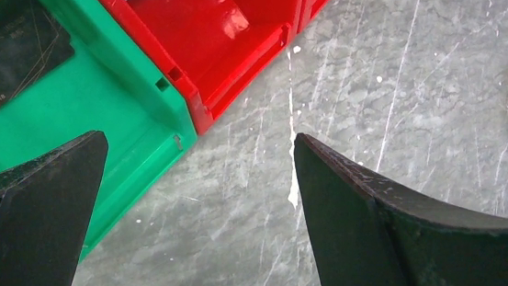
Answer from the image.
Prompt: Sweeping right in the camera image, does the gripper travel away from or toward the black card located at (6, 41)?
Response: away from

Prompt: If the next step is backing off from the black card located at (6, 41), which way, right or left in the camera image, should the gripper head?
Response: right

